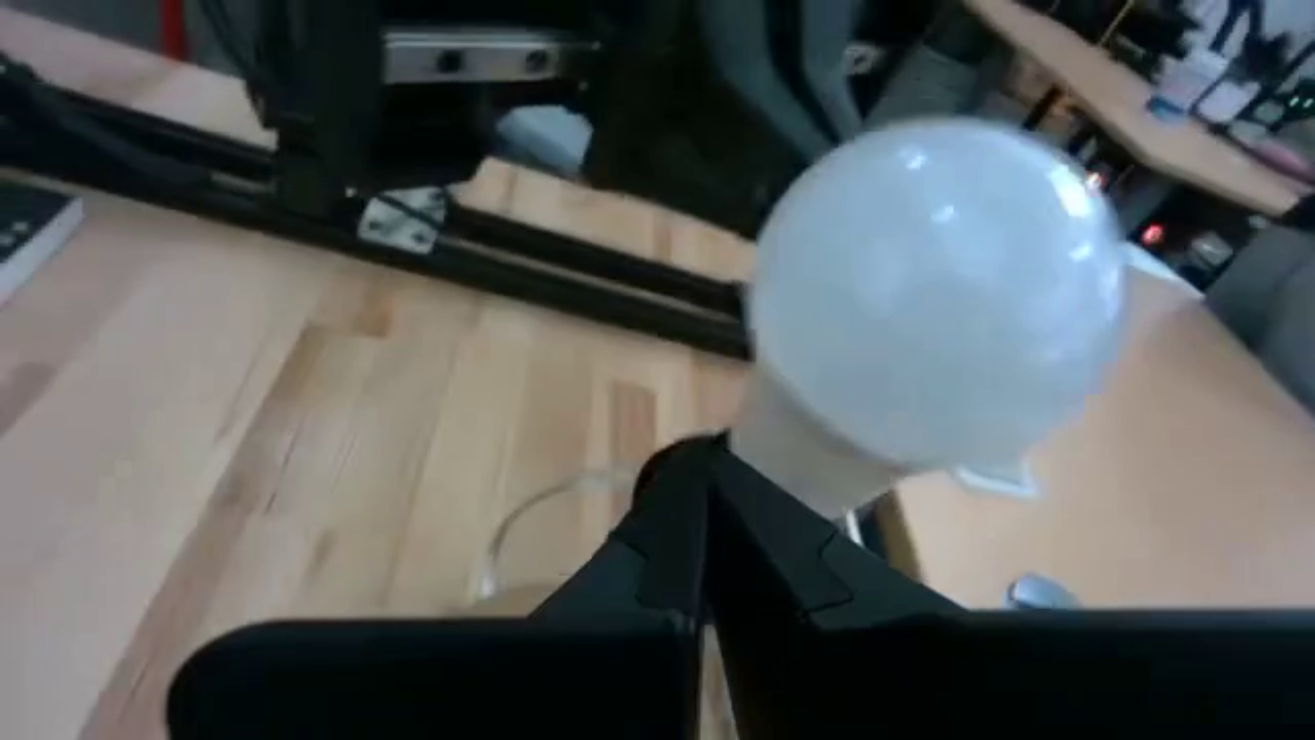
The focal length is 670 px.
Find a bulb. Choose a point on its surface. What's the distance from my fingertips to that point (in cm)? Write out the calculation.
Where the fingertips would meet: at (719, 476), depth ~ 10.9 cm
Bulb: at (937, 288), depth ~ 10.0 cm
Forward = object depth - fingertip depth = 10.0 - 10.9 = -0.9 cm
Right of the fingertips ~ 3.2 cm
Down from the fingertips ~ -3.0 cm
Total distance = sqrt(forward**2 + right**2 + down**2) = sqrt((-0.9)**2 + 3.2**2 + (-3.0)**2) = 4.5 cm
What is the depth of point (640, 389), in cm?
46.8
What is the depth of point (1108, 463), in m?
0.610
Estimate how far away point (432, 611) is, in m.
0.316
